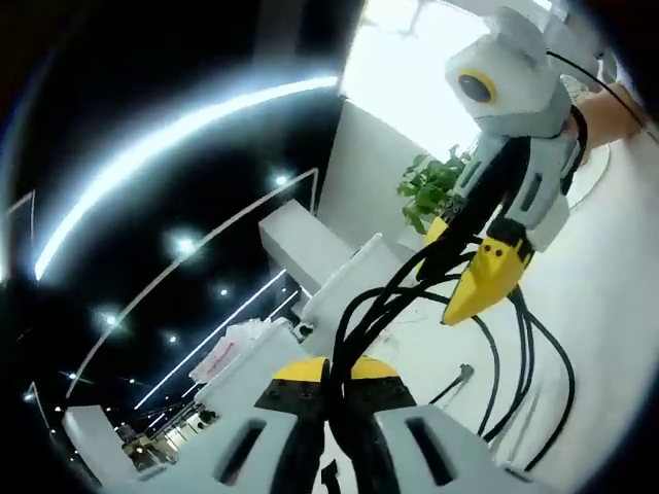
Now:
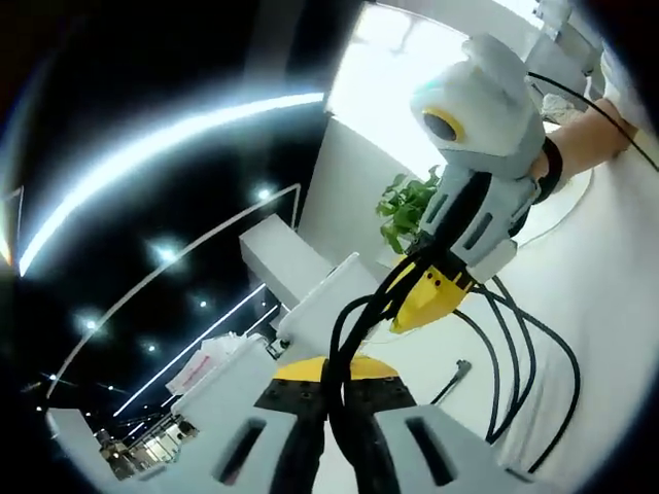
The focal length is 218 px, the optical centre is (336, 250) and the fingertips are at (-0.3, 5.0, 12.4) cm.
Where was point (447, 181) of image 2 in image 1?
[480, 149]
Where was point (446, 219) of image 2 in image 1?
[480, 183]
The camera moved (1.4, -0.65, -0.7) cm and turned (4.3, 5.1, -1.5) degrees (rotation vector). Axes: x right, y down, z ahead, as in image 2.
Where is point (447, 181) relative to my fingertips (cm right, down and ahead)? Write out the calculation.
Match in image 1: (480, 149)
Lens distortion: too large to triangulate
Depth ≈ 14.6 cm
Right of the camera ≈ 8.5 cm
Down from the camera ≈ -5.3 cm
From the fingertips = (right, down, depth) - fingertips = (8.5, -5.3, 14.6) - (-0.3, 5.0, 12.4) = (8.8, -10.3, 2.2) cm
Between the fingers? no
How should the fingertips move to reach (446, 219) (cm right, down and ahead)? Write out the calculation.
Match in image 1: (480, 183)
Lens distortion: too large to triangulate
Depth ≈ 13.8 cm
Right of the camera ≈ 7.7 cm
Down from the camera ≈ -2.2 cm
From the fingertips = (right, down, depth) - fingertips = (7.7, -2.2, 13.8) - (-0.3, 5.0, 12.4) = (8.0, -7.2, 1.4) cm
Between the fingers? no
